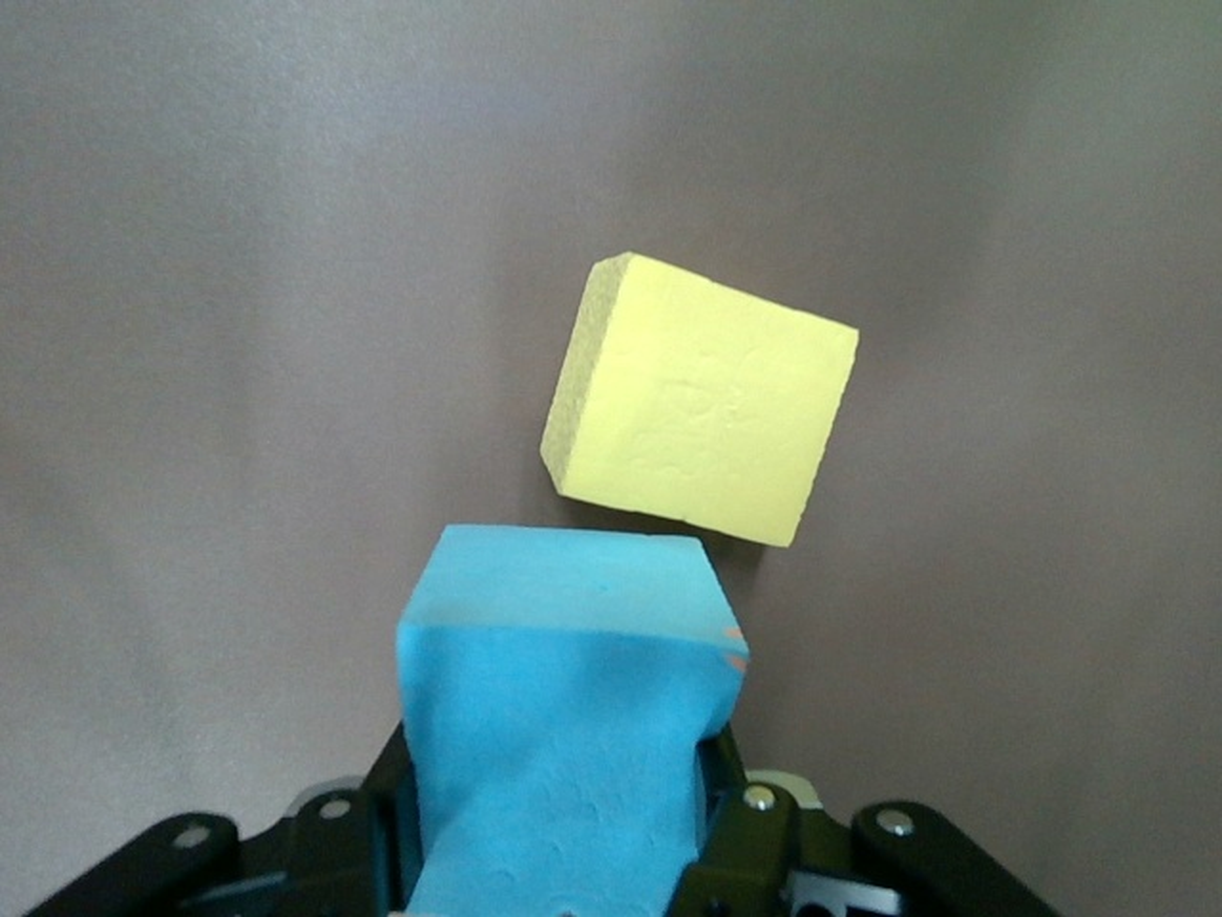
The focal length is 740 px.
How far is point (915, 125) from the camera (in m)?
0.229
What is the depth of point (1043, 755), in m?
0.299
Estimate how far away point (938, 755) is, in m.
0.291
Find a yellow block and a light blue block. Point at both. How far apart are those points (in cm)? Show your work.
Yellow block: pixel (701, 400), depth: about 17.8 cm
Light blue block: pixel (566, 652), depth: about 12.3 cm
Gap in the image plane: about 5.5 cm
Depth gap = 17.8 - 12.3 = 5.5 cm
Total distance = sqrt(gap in the image plane^2 + depth gap^2) = sqrt(5.5^2 + 5.5^2) = 7.8 cm
